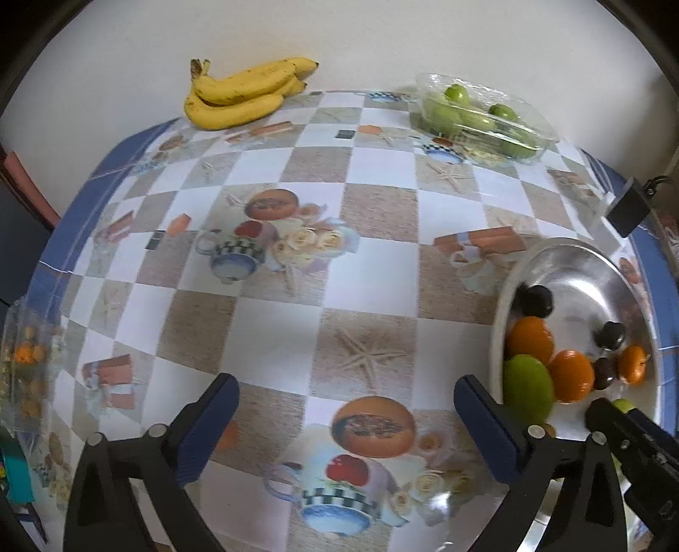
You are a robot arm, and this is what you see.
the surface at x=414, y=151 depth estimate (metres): 0.246
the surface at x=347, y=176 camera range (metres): 0.231
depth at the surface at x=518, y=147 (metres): 0.227
